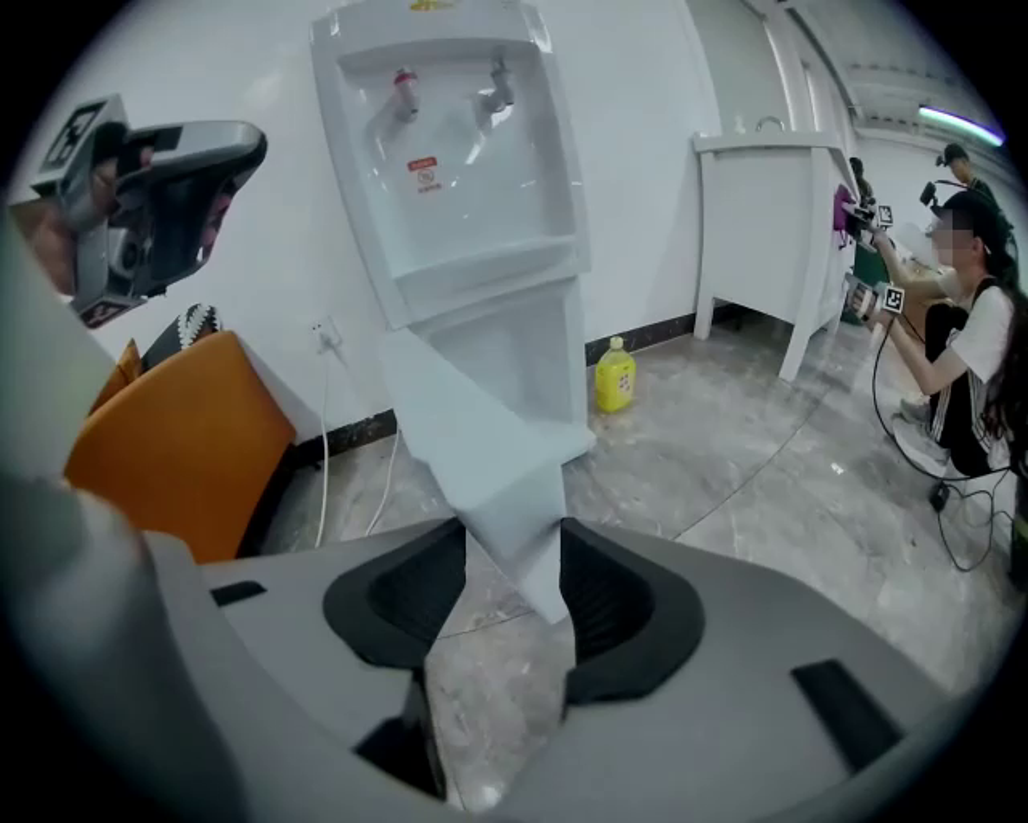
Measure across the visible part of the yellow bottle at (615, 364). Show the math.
True size ≈ 20.3 cm
Opposite edges: (615, 336), (615, 412)
Size in pixels = 412 - 336 = 76 px
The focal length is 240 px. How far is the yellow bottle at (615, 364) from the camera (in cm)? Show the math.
Depth = focal length * true size / size in pixels = 240 * 20.3 / 76 = 64.1 cm
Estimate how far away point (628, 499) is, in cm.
44.2
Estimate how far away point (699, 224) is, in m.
0.667
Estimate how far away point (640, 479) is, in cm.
47.0
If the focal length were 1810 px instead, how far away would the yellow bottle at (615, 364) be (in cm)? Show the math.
Depth = focal length * true size / size in pixels = 1810 * 20.3 / 76 = 483.5 cm
